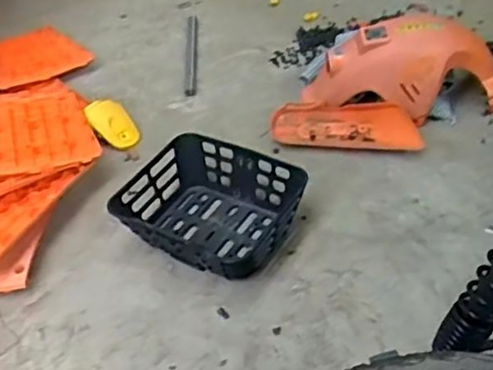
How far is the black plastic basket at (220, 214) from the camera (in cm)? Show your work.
Edge pixels: (130, 179), (288, 236)
True size ≈ 32.6 cm
Size in the image = √((288 - 130)² + (236 - 179)²) = 168 px
Focal length ≈ 630 px
Distance = focal length × true size / size in the image = 630 × 32.6 / 168 = 122.2 cm
